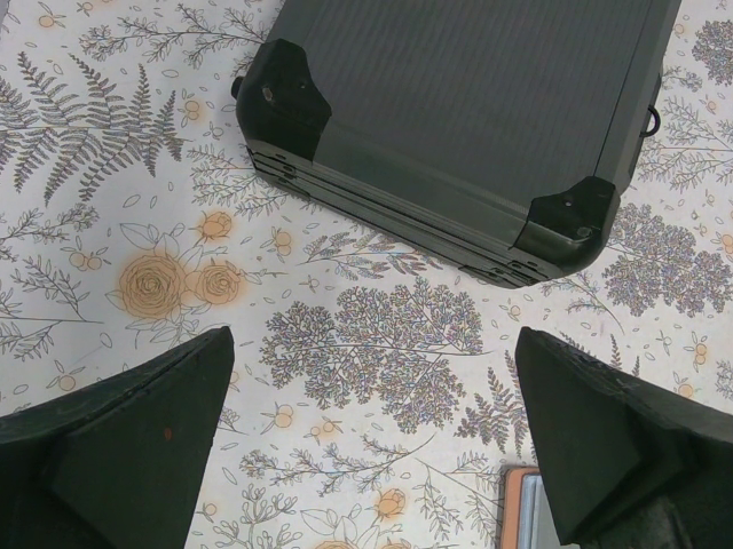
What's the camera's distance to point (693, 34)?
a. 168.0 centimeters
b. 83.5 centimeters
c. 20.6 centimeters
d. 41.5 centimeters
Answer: d
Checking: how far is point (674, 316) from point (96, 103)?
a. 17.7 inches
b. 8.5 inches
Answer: a
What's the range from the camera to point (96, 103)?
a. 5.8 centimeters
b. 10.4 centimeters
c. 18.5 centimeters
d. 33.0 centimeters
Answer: d
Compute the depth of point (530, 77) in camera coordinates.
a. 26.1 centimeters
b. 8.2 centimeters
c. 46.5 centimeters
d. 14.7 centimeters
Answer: a
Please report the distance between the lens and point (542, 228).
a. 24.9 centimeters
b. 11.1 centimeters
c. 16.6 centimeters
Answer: a
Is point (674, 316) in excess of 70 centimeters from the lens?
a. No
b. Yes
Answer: a
